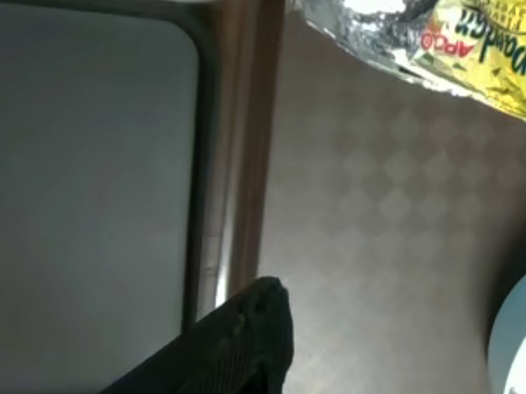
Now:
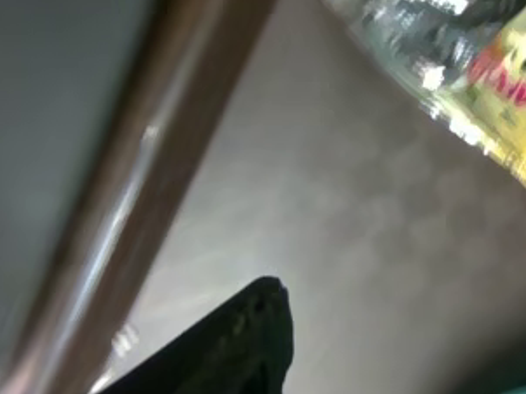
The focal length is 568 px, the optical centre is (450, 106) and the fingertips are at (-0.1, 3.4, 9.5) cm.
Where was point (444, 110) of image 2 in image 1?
[415, 75]
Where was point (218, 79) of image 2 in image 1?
[262, 109]
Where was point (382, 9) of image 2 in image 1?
[352, 26]
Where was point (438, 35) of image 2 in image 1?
[393, 30]
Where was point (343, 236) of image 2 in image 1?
[379, 191]
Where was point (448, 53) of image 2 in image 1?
[404, 38]
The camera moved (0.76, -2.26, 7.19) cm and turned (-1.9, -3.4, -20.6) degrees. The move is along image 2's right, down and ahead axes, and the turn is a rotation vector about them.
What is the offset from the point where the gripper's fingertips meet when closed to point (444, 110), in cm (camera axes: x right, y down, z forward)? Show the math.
Same point in image 1: (415, 75)
Lens distortion: small
Without the rotation = (415, 75) rotated by (1.9, 3.4, 20.6) degrees = (464, 52)
Disparity in y = 52 - 110 = -58 px
Pixels from centre = 52 - 106 = -54 px
Depth = (focal length · move down - pixels from centre · move ahead) / disparity = (568 · (-2.26) - (-54) · 7.19) / (-58) = (-1283.68 - (-388.26)) / (-58) = -895.42 / (-58) = 15.4 cm
Right of the camera = (x - centre x) · depth / focal length = (444 - 450) · 15.4 / 568 = -0.2 cm
Down from the camera = (y - centre y) · depth / focal length = (110 - 106) · 15.4 / 568 = 0.1 cm
Offset = (right, down, depth) - fingertips = (-0.2, 0.1, 15.4) - (-0.1, 3.4, 9.5) = (-0.1, -3.3, 5.9) cm
Between the fingers? no
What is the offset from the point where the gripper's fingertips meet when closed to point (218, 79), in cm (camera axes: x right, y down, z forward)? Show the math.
Same point in image 1: (262, 109)
Lens distortion: small
Without the rotation = (262, 109) rotated by (1.9, 3.4, 20.6) degrees = (312, 31)
Disparity in x = 312 - 218 = 94 px
Pixels from centre = 312 - 450 = -138 px
Depth = (focal length · move right - pixels from centre · move ahead) / disparity = (568 · 0.76 - (-138) · 7.19) / 94 = (431.68 - (-992.22)) / 94 = 1423.9 / 94 = 15.1 cm
Right of the camera = (x - centre x) · depth / focal length = (218 - 450) · 15.1 / 568 = -6.2 cm
Down from the camera = (y - centre y) · depth / focal length = (79 - 106) · 15.1 / 568 = -0.7 cm
Offset = (right, down, depth) - fingertips = (-6.2, -0.7, 15.1) - (-0.1, 3.4, 9.5) = (-6.1, -4.1, 5.6) cm
Between the fingers? no
